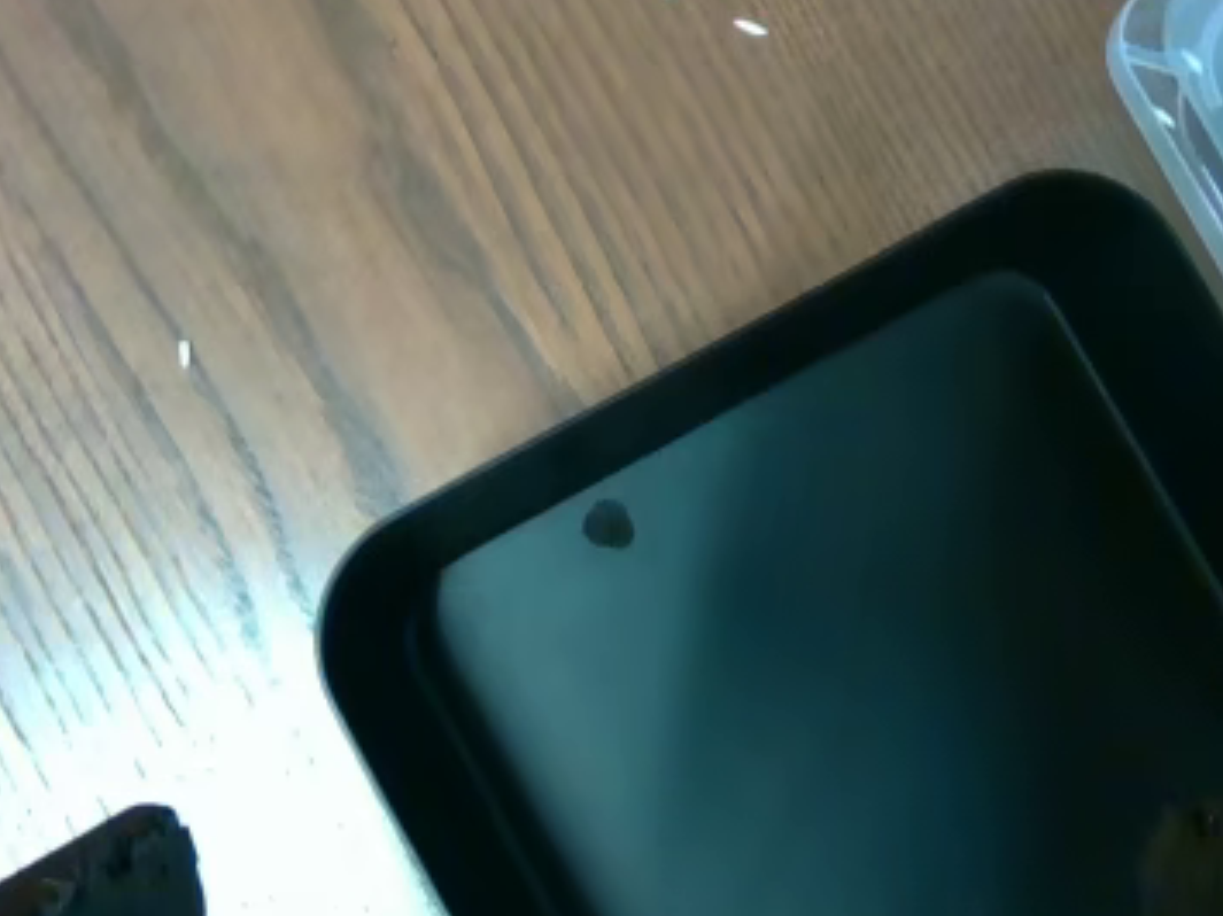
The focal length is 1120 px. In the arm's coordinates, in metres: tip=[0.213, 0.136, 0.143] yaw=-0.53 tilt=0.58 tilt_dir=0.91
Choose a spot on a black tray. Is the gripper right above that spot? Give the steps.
Black tray: at (800, 666)
Spot straight below the gripper: (601, 700)
Error right in the image ≈ 0.045 m
Error up in the image ≈ 0.008 m
Image right, in the arm's axes = (cos(yaw), sin(yaw)) = (cos(-0.53), sin(-0.53)) = (0.863, -0.506)
Image up, in the arm's axes = (-sin(yaw), cos(yaw)) = (0.506, 0.863)
Move = error right × image right + error up × image up = 0.045 × (0.863, -0.506) + 0.008 × (0.506, 0.863) = (0.043, -0.016) m
Goal = tip + move = (0.213, 0.136) + (0.043, -0.016) = (0.256, 0.120) m
Length of the move = √(0.043² + (-0.016)²) = 0.046 m
Lined up (within 0.02 m)? 0.046 ≥ 0.02, so no
